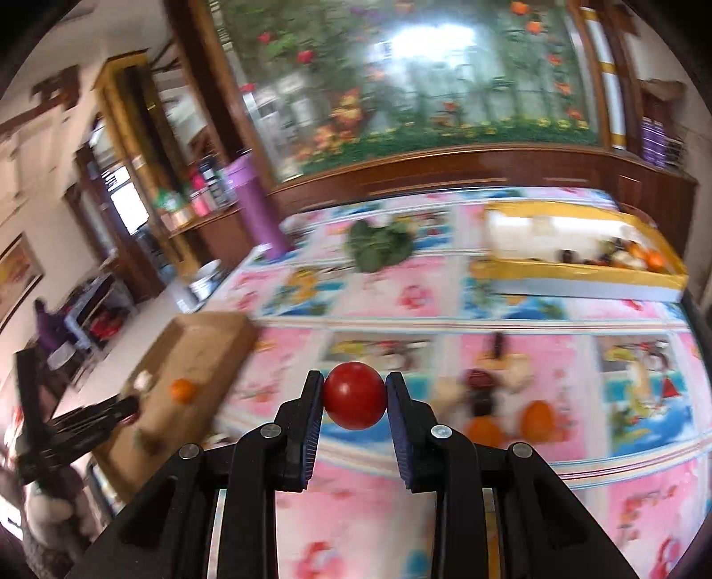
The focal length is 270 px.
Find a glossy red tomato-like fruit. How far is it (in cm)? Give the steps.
Position in the image: (355, 395)
Endpoints: (354, 361), (354, 430)
Size in pixels = 430 − 361 = 69 px
Physical size ≈ 3.0 cm
Depth = focal length × physical size ÷ size in pixels = 270 × 3.0 ÷ 69 = 11.7 cm
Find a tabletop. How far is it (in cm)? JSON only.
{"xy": [378, 303], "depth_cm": 33.9}
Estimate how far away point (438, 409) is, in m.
0.193
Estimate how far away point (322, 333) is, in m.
0.328
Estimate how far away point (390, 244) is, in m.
0.400
